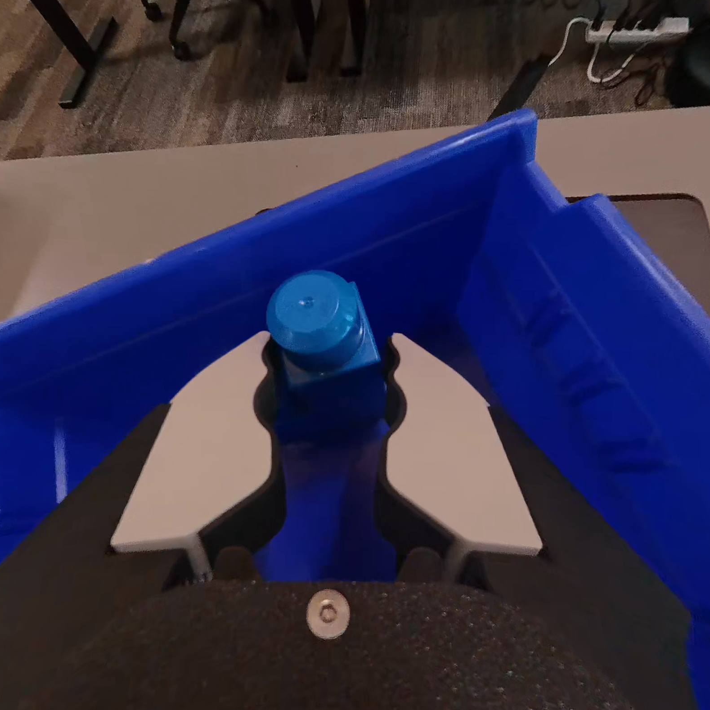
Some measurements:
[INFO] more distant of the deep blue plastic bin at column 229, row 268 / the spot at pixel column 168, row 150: The spot at pixel column 168, row 150.
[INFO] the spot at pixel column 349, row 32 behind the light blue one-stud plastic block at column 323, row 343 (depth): 51.9 in.
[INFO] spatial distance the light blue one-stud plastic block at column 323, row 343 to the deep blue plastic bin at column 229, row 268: 1.7 in.
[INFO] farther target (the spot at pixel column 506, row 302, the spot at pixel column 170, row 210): The spot at pixel column 170, row 210.
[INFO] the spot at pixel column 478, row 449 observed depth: 3.2 in.
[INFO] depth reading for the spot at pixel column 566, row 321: 4.6 in.
